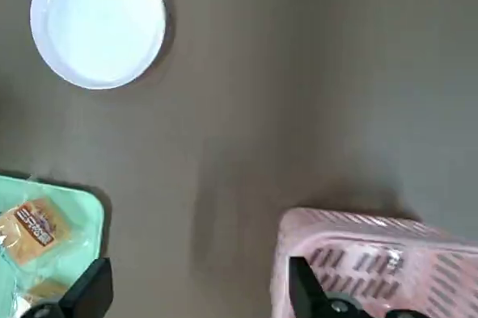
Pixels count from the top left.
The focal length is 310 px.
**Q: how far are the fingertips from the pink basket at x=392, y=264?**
44.2 cm.

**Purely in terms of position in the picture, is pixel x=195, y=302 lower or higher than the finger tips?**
Lower.

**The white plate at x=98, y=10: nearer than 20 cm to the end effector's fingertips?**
No.

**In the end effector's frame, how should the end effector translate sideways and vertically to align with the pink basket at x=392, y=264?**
Right by 27.4 cm, down by 15.8 cm.

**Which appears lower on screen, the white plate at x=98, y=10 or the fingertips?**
The fingertips.

